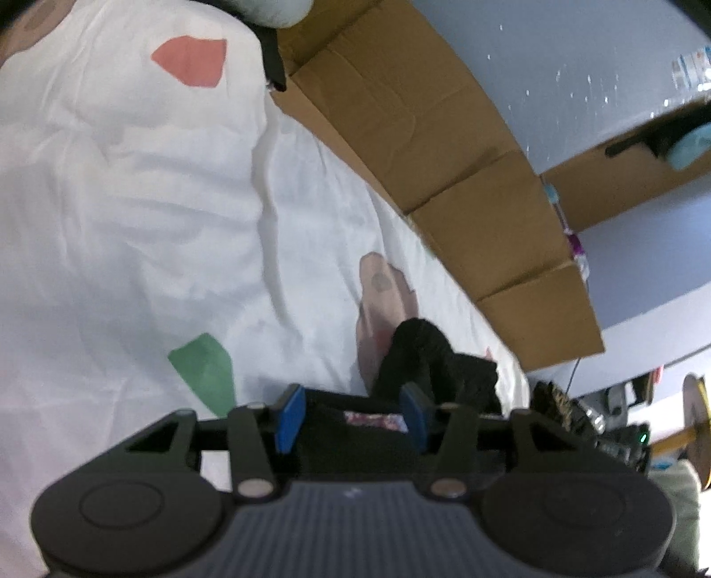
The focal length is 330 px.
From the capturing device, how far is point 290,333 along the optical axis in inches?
9.31

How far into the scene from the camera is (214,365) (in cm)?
18.4

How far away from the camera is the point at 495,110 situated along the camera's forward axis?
37.7 cm

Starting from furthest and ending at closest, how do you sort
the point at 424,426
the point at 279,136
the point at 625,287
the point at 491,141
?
1. the point at 625,287
2. the point at 491,141
3. the point at 279,136
4. the point at 424,426

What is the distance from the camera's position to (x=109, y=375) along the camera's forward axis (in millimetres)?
140

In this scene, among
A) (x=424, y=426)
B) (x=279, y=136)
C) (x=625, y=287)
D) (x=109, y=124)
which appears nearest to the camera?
(x=424, y=426)

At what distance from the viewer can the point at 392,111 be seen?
0.421 meters

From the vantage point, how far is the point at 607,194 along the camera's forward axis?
0.673 metres

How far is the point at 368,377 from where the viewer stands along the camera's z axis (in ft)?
0.945

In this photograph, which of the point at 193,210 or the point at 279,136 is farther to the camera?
the point at 279,136

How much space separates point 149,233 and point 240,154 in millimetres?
109

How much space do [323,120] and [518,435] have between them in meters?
0.489

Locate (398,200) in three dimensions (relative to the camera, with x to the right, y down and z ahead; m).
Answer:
(0.067, -0.185, 0.509)

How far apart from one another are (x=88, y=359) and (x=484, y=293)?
55.6 centimetres

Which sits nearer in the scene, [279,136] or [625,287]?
[279,136]

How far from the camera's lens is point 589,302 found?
18.43 inches

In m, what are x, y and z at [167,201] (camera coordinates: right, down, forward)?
(-0.133, -0.079, 0.193)

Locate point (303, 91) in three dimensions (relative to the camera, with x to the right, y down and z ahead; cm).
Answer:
(-8.3, -34.5, 41.9)

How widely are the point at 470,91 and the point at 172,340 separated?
0.476 metres

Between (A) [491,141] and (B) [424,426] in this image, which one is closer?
(B) [424,426]

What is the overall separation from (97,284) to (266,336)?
12.0 cm

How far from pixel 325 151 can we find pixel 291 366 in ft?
0.833

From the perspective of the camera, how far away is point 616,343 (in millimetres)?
638
